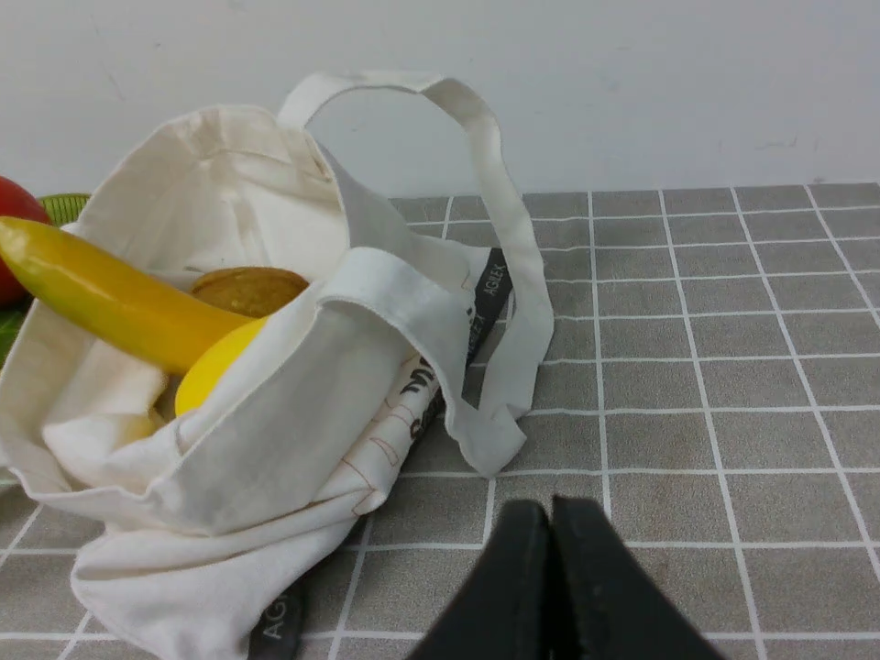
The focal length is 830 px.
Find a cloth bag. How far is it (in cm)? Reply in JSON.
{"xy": [230, 491], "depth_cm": 28.7}
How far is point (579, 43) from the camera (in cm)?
53.4
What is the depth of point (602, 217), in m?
0.567
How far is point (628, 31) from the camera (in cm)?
52.6
